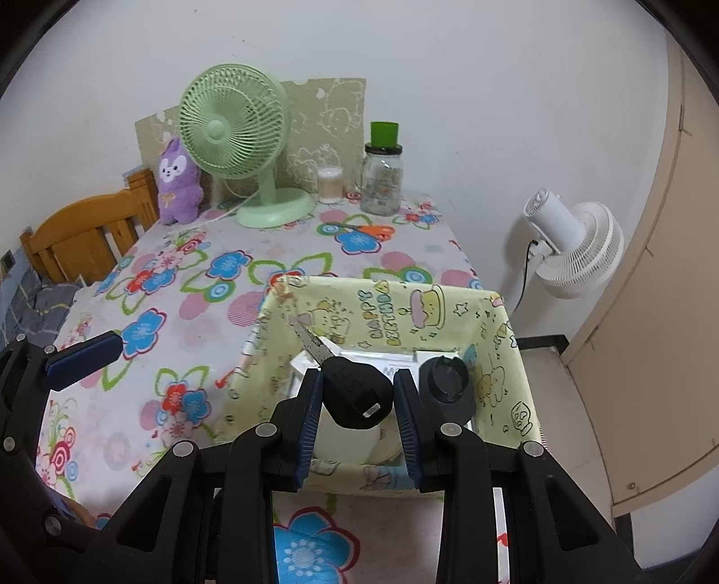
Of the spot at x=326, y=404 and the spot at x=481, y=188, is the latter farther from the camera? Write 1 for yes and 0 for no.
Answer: 1
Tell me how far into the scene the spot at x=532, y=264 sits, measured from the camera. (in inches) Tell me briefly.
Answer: About 23.8 inches.
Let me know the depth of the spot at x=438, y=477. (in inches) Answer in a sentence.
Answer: It's roughly 2.5 inches from the lens.
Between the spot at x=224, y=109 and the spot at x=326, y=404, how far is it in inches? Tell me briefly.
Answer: About 17.0 inches.
